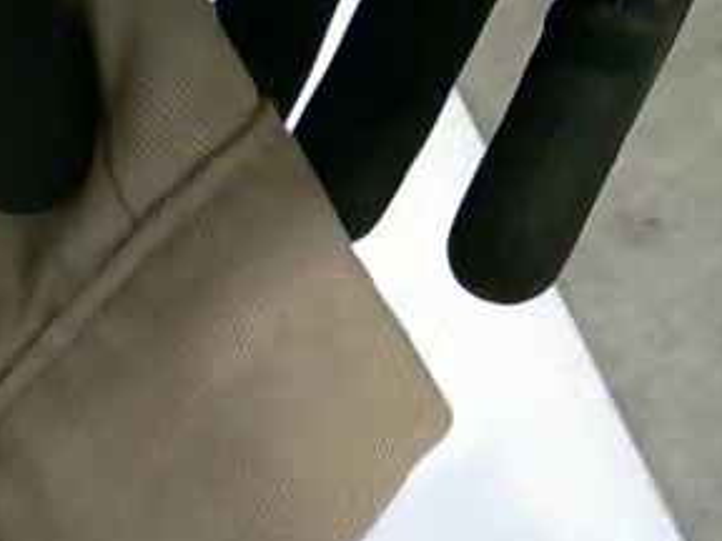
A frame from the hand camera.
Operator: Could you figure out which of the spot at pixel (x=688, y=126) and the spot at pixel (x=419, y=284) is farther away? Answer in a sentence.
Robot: Between the spot at pixel (x=688, y=126) and the spot at pixel (x=419, y=284), the greater distance from the camera belongs to the spot at pixel (x=688, y=126).
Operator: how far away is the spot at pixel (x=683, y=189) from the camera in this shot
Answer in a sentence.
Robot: The photo places the spot at pixel (x=683, y=189) at a depth of 67.8 cm.
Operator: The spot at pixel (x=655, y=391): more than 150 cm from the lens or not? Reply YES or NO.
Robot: NO
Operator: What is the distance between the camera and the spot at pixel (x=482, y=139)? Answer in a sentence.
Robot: Seen from the camera, the spot at pixel (x=482, y=139) lies at a depth of 74.4 cm.
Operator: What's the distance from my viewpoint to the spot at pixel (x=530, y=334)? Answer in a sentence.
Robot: The distance between the lens and the spot at pixel (x=530, y=334) is 65.8 cm.
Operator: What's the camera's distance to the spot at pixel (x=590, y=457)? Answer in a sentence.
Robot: The distance between the lens and the spot at pixel (x=590, y=457) is 64.7 cm.
